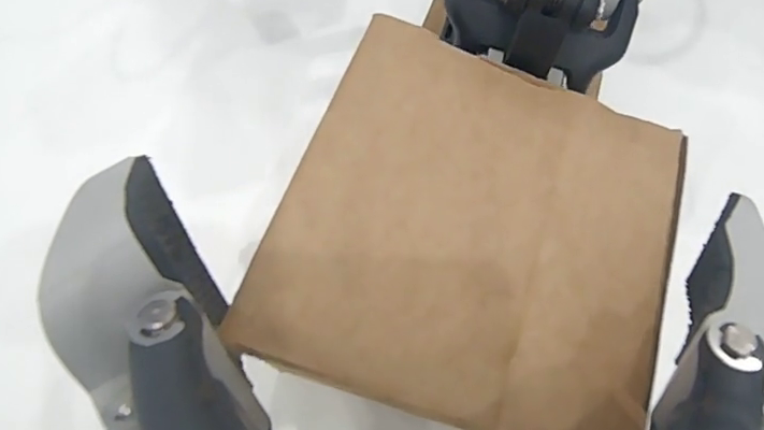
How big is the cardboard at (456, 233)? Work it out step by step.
True size ≈ 7.8 cm
Edges: (293, 177), (660, 304)
Size in pixels = √((660 - 293)² + (304 - 177)²) = 388 px
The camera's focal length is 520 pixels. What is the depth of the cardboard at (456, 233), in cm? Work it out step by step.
Depth = focal length × true size / size in pixels = 520 × 7.8 / 388 = 10.5 cm
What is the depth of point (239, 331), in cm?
9.0
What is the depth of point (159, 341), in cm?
7.6
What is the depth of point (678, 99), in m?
0.228
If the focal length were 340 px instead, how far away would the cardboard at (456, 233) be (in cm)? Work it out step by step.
Depth = focal length × true size / size in pixels = 340 × 7.8 / 388 = 6.8 cm
